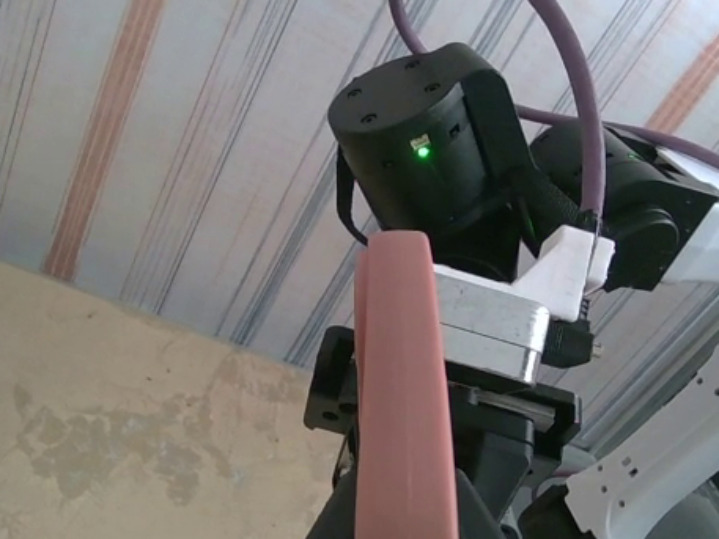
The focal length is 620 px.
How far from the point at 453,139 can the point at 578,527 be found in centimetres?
40.5

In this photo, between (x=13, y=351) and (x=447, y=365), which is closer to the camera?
(x=447, y=365)

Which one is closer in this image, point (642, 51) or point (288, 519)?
point (288, 519)

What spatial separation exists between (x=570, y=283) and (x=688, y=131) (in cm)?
60.4

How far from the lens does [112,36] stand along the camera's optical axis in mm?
597

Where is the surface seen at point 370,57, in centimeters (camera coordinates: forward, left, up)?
(61.8, -1.2, 21.2)

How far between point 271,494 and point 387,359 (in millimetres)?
520

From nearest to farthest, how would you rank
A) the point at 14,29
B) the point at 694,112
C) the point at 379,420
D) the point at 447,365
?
the point at 379,420 → the point at 447,365 → the point at 14,29 → the point at 694,112

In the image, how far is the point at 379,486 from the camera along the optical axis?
0.238ft

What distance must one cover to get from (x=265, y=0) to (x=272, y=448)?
1.415 ft

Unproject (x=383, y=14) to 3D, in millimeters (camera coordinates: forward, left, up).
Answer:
(599, -23, 247)

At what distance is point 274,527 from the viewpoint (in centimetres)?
53.3

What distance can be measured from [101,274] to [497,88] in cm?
60.7

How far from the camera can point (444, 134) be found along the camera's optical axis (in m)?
0.236

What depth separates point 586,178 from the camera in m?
0.195

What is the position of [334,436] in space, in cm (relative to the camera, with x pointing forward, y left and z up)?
(66.1, 2.7, -18.0)

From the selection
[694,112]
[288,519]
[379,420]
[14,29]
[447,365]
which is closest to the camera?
[379,420]

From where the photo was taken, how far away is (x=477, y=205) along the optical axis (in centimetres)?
25.5

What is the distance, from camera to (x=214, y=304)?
0.754 m

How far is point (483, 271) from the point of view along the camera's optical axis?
0.872 ft

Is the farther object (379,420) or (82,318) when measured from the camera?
(82,318)

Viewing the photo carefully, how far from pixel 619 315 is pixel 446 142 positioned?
24.11 inches

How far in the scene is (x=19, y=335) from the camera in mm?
570
